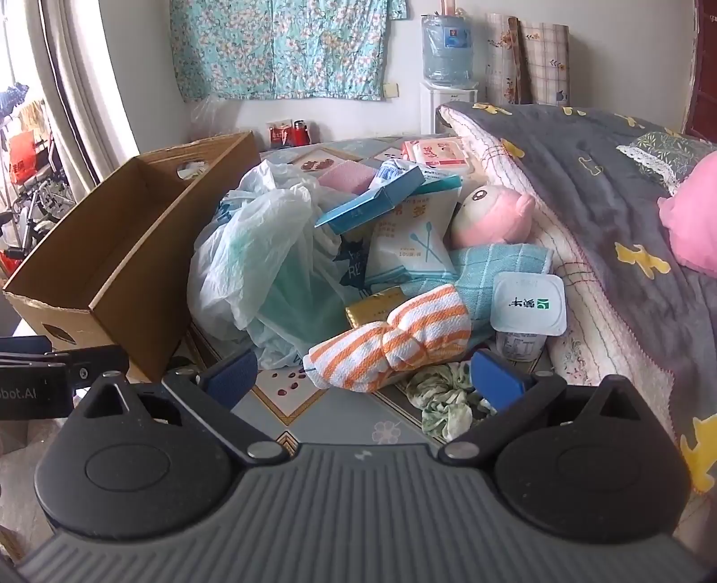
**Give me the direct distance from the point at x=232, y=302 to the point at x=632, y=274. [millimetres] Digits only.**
467

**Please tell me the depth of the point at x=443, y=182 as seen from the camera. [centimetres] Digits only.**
39.8

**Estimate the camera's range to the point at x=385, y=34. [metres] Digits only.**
1.508

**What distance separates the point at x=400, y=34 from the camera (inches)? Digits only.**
59.5

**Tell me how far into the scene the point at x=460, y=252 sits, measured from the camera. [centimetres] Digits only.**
36.0

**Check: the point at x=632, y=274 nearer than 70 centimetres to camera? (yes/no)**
yes

